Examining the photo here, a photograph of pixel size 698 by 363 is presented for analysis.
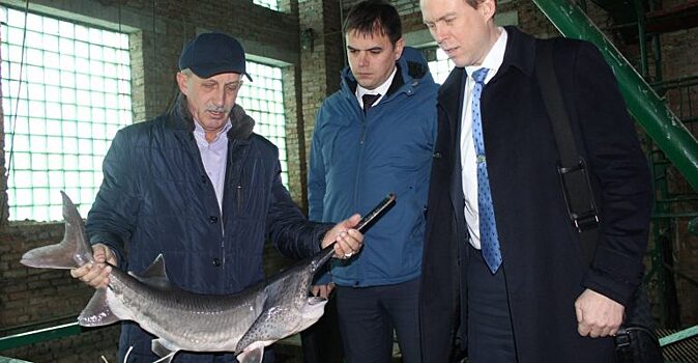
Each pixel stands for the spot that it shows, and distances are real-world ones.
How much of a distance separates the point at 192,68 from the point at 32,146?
6.73 m

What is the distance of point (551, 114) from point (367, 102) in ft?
4.11

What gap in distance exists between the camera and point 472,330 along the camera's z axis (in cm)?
217

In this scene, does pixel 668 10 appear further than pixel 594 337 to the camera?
Yes

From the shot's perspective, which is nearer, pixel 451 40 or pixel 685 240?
pixel 451 40

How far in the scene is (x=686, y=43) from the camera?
9047 millimetres

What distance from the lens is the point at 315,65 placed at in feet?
39.3

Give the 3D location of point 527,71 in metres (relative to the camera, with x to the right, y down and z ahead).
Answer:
(0.56, -0.35, 1.93)

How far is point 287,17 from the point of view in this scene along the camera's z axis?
39.4 ft

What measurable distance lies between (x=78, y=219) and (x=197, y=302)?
17.3 inches

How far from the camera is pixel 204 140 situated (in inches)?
91.6

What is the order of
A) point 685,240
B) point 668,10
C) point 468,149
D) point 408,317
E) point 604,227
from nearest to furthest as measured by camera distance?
1. point 604,227
2. point 468,149
3. point 408,317
4. point 668,10
5. point 685,240

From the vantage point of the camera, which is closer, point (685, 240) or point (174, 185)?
point (174, 185)

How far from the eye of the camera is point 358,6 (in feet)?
9.74

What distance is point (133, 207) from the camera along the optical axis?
2.20 metres

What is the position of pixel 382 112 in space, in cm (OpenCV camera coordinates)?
(16, -32, 286)

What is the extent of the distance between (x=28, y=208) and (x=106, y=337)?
201 cm

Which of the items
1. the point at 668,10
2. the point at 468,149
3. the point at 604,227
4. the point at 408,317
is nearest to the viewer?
the point at 604,227

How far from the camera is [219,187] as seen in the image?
2.25 metres

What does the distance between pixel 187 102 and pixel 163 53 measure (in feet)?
25.7

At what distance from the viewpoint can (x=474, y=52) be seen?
6.66ft

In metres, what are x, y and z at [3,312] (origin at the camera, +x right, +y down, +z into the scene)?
(-4.20, 1.59, 7.46)

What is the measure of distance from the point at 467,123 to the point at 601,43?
70cm
